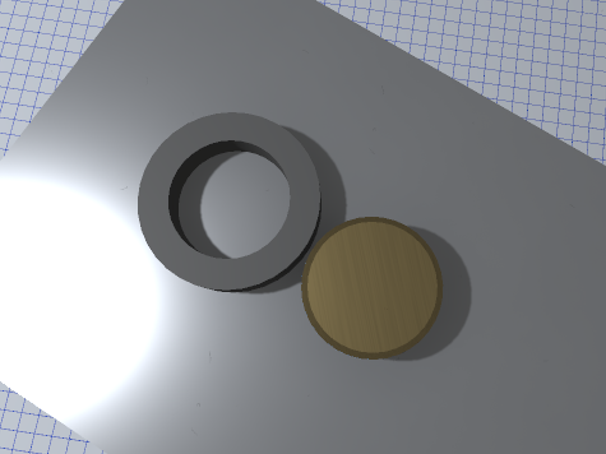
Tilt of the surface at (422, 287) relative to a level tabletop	0 deg
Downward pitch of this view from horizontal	80 deg
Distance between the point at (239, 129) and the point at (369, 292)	13 cm
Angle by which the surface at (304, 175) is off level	0 deg
